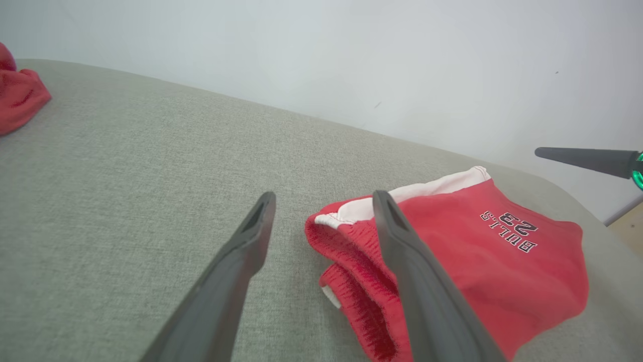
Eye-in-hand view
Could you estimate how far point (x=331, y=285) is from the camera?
14.7 cm

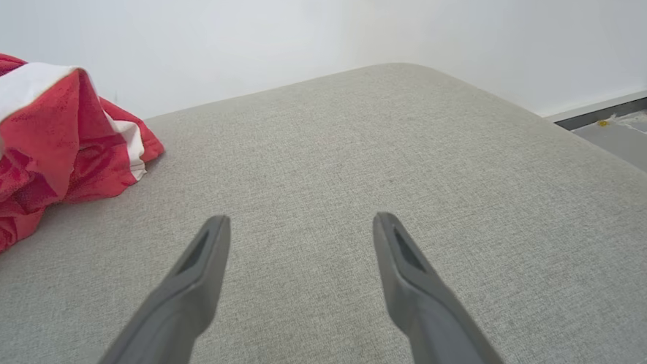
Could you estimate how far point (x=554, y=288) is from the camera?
20.0 cm

